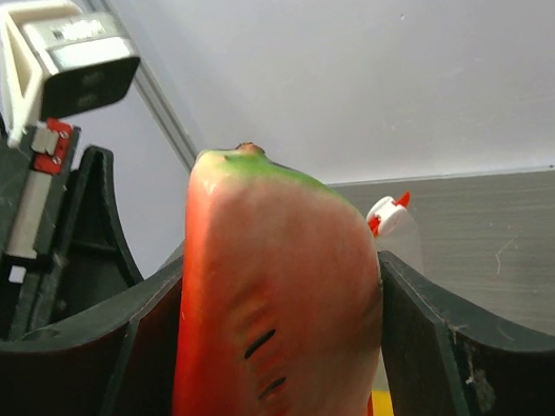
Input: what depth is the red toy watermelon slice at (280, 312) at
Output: Approx. 0.108 m.
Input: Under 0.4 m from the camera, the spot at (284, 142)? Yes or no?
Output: No.
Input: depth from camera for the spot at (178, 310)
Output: Approx. 0.113 m.
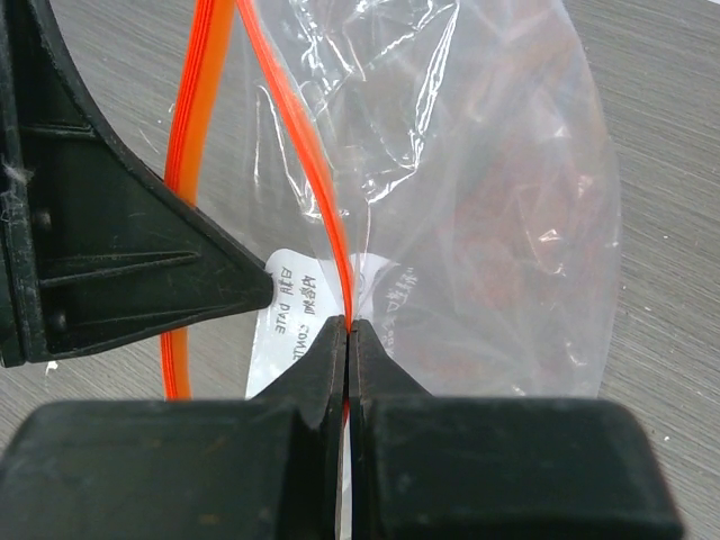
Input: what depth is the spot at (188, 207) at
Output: Approx. 0.144 m.
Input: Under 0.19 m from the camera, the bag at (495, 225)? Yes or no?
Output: No.
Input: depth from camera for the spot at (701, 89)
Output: Approx. 0.396 m.
